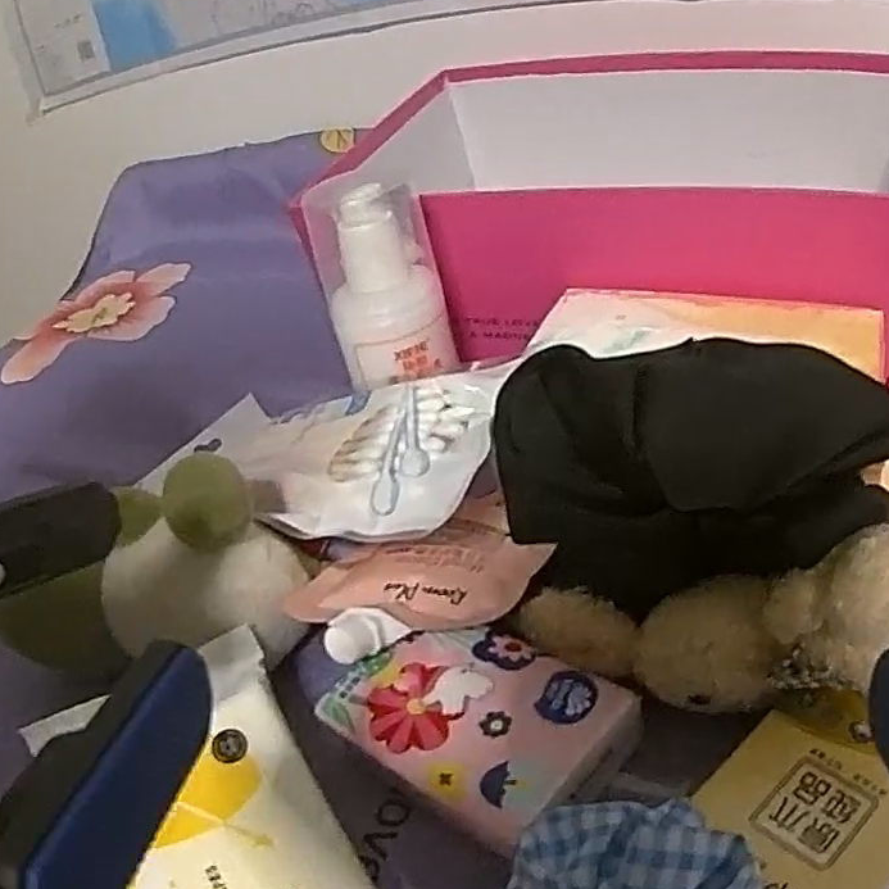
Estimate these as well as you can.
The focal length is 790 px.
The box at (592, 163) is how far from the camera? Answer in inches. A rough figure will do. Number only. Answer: 18
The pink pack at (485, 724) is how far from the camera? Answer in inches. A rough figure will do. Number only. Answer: 8
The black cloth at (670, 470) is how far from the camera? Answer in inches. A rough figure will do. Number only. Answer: 7
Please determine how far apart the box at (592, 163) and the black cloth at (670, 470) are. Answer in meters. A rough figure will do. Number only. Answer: 0.34
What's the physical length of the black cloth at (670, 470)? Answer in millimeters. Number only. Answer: 83
